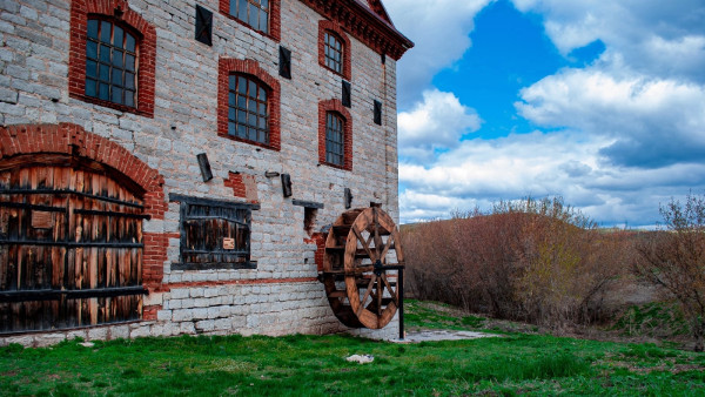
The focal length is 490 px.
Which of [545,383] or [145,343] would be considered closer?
[545,383]

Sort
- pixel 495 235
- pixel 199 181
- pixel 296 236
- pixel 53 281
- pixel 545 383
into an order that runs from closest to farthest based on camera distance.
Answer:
pixel 545 383 → pixel 53 281 → pixel 199 181 → pixel 296 236 → pixel 495 235

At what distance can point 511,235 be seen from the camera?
69.3 ft

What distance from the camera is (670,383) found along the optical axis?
16.3 feet

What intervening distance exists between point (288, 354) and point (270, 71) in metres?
5.61

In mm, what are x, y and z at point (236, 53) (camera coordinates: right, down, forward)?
(-2185, -2739, 9273)

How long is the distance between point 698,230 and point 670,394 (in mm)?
10994

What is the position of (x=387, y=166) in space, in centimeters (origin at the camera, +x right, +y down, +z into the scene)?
(94, -88, 1338)

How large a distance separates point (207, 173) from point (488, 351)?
19.6ft

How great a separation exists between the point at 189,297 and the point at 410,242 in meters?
22.1

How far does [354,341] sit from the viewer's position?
10.2m

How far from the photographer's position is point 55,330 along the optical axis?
639 cm

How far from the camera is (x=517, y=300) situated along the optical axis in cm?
1856

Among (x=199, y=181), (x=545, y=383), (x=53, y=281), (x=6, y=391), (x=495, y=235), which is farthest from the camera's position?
(x=495, y=235)

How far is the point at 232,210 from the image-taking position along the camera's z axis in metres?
8.91

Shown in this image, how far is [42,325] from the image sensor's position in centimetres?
631

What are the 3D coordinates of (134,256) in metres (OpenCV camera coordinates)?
(-3.28, 0.88, 7.39)

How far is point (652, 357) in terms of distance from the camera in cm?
790

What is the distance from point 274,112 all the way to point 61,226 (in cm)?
461

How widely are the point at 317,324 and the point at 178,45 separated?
6.19 metres

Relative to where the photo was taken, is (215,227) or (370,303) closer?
(215,227)

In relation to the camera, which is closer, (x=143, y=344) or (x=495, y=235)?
(x=143, y=344)

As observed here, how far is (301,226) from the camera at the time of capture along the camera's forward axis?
410 inches
